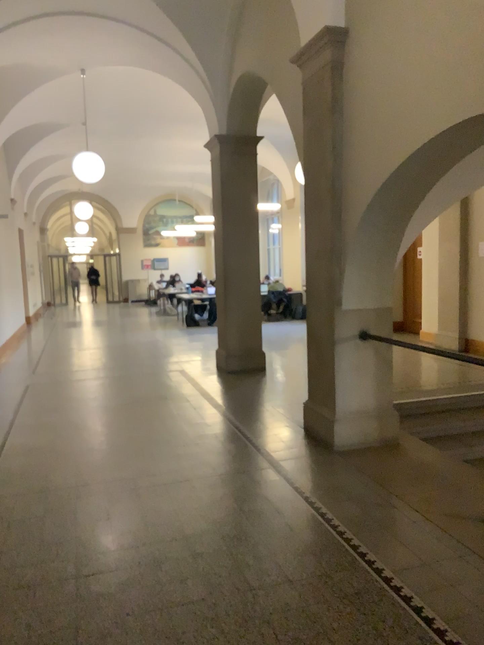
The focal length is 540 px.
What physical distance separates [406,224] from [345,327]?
94 centimetres

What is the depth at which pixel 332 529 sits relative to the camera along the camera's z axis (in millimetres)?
3082

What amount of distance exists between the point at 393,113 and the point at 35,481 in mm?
3524

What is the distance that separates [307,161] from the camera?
4461 millimetres

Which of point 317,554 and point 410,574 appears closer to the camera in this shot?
point 410,574

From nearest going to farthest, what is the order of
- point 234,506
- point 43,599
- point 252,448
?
1. point 43,599
2. point 234,506
3. point 252,448

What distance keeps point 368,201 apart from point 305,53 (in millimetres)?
1389

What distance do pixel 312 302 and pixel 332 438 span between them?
3.73 ft

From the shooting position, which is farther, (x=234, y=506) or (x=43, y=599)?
(x=234, y=506)

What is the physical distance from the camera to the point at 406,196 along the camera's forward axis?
394cm

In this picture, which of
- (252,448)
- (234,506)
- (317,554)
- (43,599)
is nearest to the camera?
(43,599)

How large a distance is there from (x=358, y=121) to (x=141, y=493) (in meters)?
3.06

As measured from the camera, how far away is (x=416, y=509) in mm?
3279

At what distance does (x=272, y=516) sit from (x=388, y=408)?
172 cm

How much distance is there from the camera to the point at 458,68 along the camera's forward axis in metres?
2.93

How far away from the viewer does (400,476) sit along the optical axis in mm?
3791

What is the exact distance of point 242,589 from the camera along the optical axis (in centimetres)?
255

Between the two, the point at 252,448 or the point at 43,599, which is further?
the point at 252,448

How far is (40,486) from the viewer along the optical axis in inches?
148

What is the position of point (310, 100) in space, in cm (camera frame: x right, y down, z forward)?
(56, -173, 435)

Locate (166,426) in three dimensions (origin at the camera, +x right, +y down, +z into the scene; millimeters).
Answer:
(-688, 1020, 4992)

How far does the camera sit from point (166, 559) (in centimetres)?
282

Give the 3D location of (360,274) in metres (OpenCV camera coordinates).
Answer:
(0.95, -0.33, 4.31)
